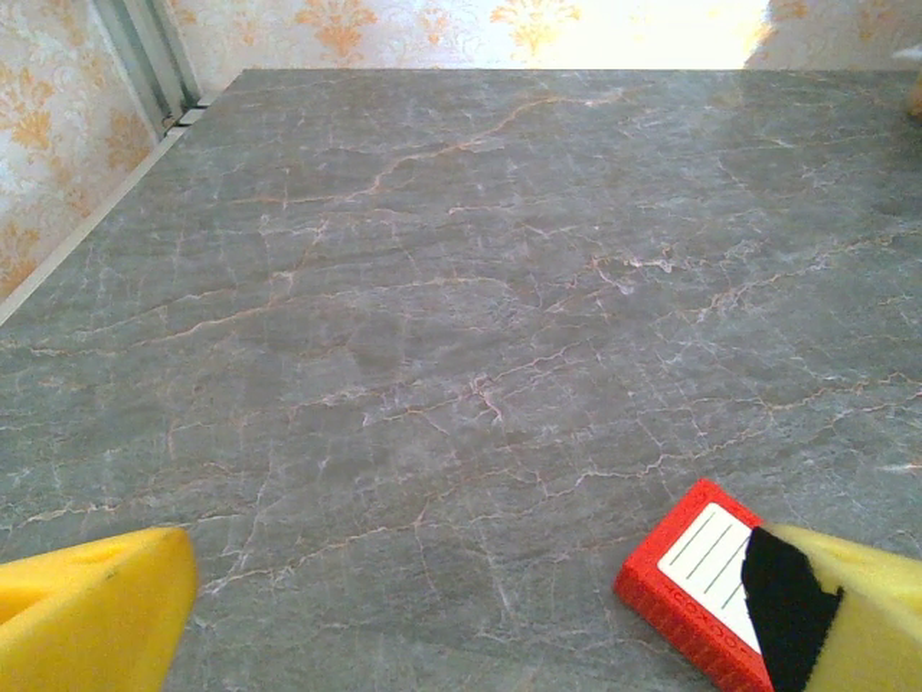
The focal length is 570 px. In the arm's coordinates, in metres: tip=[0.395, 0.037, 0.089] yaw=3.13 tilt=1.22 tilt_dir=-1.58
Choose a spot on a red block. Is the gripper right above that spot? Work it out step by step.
Red block: pixel (692, 578)
Going straight down, the gripper lands at: (470, 681)
Offset right in the picture ≈ 0.058 m
Offset up in the picture ≈ 0.018 m
Picture right, in the arm's axes = (cos(yaw), sin(yaw)) = (cos(3.13), sin(3.13)) = (-1.000, 0.012)
Picture up, in the arm's axes = (-sin(yaw), cos(yaw)) = (-0.012, -1.000)
Move = offset right · picture right + offset up · picture up = 0.058 · (-1.000, 0.012) + 0.018 · (-0.012, -1.000) = (-0.058, -0.017) m
New position = tip + move = (0.395, 0.037) + (-0.058, -0.017) = (0.337, 0.020) m
Distance to move = √((-0.058)² + (-0.017)²) = 0.060 m
Lined up (within 0.02 m)? 0.060 ≥ 0.02, so no
